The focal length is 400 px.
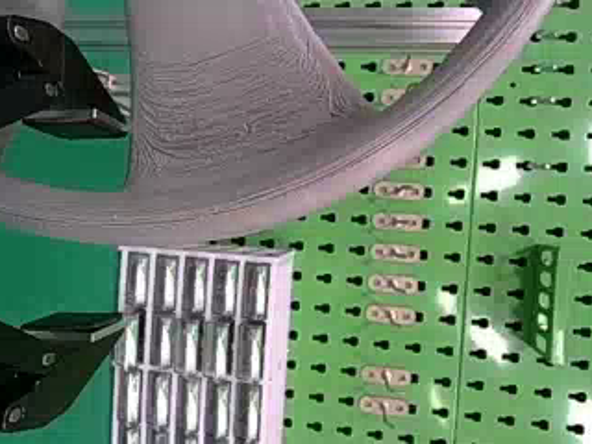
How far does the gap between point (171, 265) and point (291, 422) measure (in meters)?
0.346

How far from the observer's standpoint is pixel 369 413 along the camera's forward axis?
0.637 metres

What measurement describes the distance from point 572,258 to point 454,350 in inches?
8.96

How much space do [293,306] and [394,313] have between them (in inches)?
6.55

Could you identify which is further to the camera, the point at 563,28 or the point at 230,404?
the point at 563,28

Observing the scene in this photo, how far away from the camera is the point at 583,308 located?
594 millimetres

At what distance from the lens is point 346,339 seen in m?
0.653

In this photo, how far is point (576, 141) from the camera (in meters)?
0.601

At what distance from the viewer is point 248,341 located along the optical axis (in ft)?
1.665

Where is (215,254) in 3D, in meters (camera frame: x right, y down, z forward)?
(-0.105, 0.042, 0.523)

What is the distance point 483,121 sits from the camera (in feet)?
2.037

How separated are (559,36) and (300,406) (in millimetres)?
712

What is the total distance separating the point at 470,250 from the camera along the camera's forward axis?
0.621m

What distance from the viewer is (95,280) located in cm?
50.3

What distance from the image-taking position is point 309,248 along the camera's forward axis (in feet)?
2.151

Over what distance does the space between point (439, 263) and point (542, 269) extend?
0.142 meters

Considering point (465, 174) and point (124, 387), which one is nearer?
point (124, 387)

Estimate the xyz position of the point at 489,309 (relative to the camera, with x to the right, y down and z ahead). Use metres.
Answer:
(0.299, 0.136, 0.614)

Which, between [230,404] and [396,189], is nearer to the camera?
[230,404]

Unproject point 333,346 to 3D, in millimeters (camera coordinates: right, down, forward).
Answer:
(61, 203, 647)

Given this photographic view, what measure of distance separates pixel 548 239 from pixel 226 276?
485 millimetres
